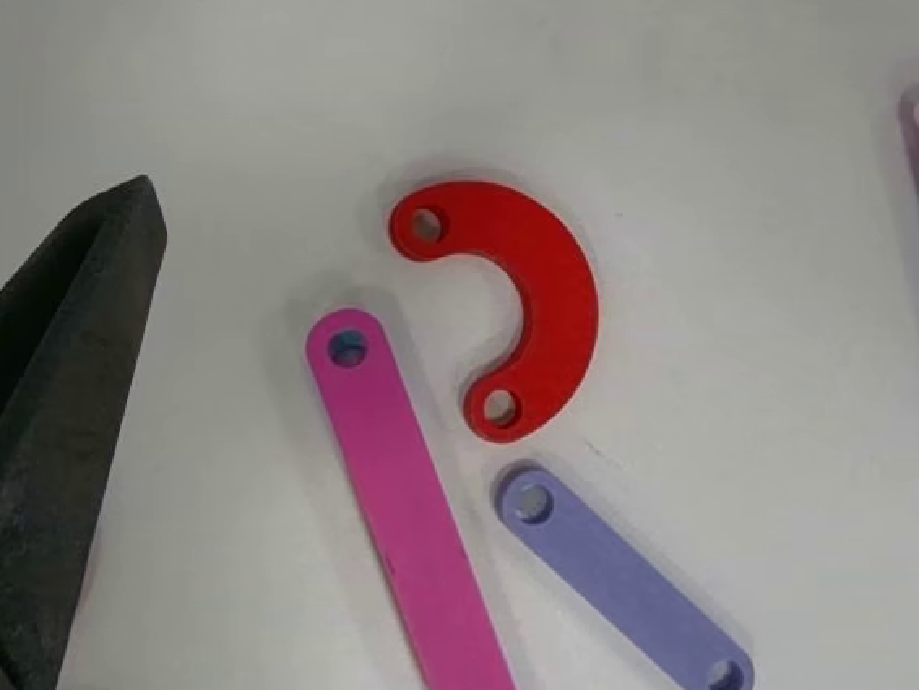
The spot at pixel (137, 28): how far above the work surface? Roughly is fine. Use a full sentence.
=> Measured up from the work surface, the spot at pixel (137, 28) is at 0 mm.
